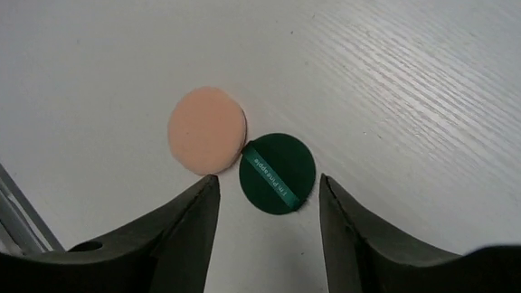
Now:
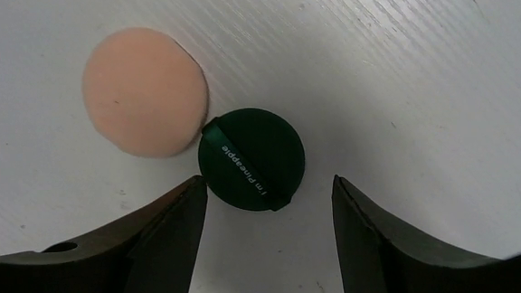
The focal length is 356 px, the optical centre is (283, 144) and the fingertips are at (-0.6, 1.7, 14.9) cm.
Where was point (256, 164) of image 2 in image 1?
[279, 172]
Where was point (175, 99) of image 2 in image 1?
[225, 130]
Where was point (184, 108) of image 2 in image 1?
[230, 136]
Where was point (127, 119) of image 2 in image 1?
[191, 145]
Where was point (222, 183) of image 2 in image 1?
[255, 190]
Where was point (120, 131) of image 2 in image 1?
[188, 155]
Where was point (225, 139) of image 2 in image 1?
[257, 155]
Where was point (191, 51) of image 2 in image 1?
[237, 100]
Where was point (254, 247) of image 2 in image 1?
[280, 250]
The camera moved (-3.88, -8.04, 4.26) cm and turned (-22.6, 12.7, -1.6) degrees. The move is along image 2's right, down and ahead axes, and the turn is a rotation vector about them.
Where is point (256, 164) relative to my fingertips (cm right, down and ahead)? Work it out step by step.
Same point in image 1: (279, 172)
Lens distortion: small
Without the rotation = (279, 172) rotated by (22.6, -12.7, 1.6) degrees = (196, 24)
Parallax in y = 24 − 164 = -140 px
Pixels from centre = 24 − 144 = -120 px
Depth = (focal length × move down − pixels from centre × move ahead) / parallax = (356 × (-8.04) − (-120) × 4.26) / (-140) = (-2862.24 − (-511.2)) / (-140) = -2351.04 / (-140) = 16.8 cm
Right of the camera = (x − centre x) × depth / focal length = (256 − 283) × 16.8 / 356 = -1.3 cm
Down from the camera = (y − centre y) × depth / focal length = (164 − 144) × 16.8 / 356 = 0.9 cm
From the fingertips = (right, down, depth) − fingertips = (-1.3, 0.9, 16.8) − (-0.6, 1.7, 14.9) = (-0.7, -0.8, 1.9) cm
Is that point where the fingertips would close? no
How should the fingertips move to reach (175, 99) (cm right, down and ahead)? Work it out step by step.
Same point in image 1: (225, 130)
Lens distortion: small
Without the rotation = (225, 130) rotated by (22.6, -12.7, 1.6) degrees = (130, -31)
Parallax in y = -31 − 99 = -130 px
Pixels from centre = -31 − 144 = -175 px
Depth = (focal length × move down − pixels from centre × move ahead) / parallax = (356 × (-8.04) − (-175) × 4.26) / (-130) = (-2862.24 − (-745.5)) / (-130) = -2116.74 / (-130) = 16.3 cm
Right of the camera = (x − centre x) × depth / focal length = (175 − 283) × 16.3 / 356 = -4.9 cm
Down from the camera = (y − centre y) × depth / focal length = (99 − 144) × 16.3 / 356 = -2.1 cm
From the fingertips = (right, down, depth) − fingertips = (-4.9, -2.1, 16.3) − (-0.6, 1.7, 14.9) = (-4.3, -3.8, 1.4) cm
Is that point where the fingertips would close? no
